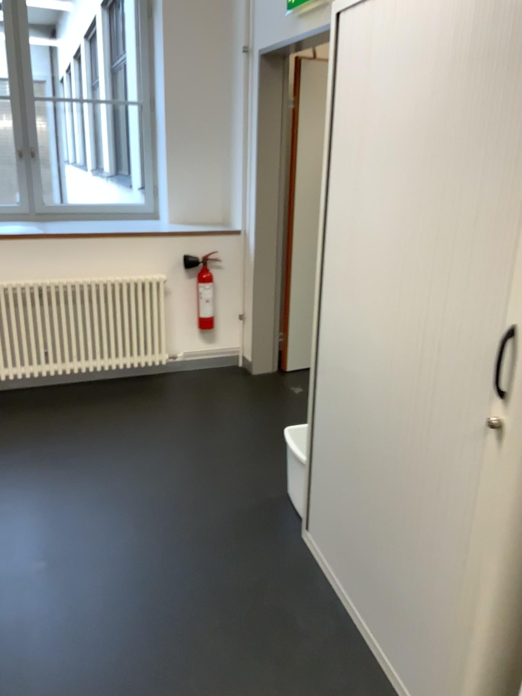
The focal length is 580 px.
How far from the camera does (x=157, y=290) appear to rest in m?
3.70

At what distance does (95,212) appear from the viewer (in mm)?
4234

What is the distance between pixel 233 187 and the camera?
3951 mm

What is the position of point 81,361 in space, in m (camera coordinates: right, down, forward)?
(-1.12, 0.13, 3.67)

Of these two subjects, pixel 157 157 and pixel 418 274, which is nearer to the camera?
pixel 418 274

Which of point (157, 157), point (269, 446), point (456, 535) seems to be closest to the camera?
point (456, 535)

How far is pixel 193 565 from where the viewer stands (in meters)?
2.15

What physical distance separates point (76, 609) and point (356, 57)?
6.28 ft

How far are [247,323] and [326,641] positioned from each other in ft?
8.24

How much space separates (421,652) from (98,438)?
6.71ft

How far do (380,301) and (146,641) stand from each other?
4.15ft

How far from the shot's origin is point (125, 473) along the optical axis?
2.75 metres

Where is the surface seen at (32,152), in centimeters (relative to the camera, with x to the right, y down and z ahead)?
(-157, -130, 402)

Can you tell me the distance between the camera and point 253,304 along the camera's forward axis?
4.00 m

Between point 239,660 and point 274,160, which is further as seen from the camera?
point 274,160

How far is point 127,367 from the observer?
12.4ft

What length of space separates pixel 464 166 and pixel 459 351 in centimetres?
39

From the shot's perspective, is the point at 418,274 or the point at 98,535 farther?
the point at 98,535

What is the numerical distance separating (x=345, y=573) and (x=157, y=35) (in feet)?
12.0

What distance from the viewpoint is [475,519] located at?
1244 mm

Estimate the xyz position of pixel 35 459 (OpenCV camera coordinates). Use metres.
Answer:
(-1.10, 0.58, 2.85)

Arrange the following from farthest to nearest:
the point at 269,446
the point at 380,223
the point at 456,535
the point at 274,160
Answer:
the point at 274,160, the point at 269,446, the point at 380,223, the point at 456,535

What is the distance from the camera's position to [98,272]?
3.65 m
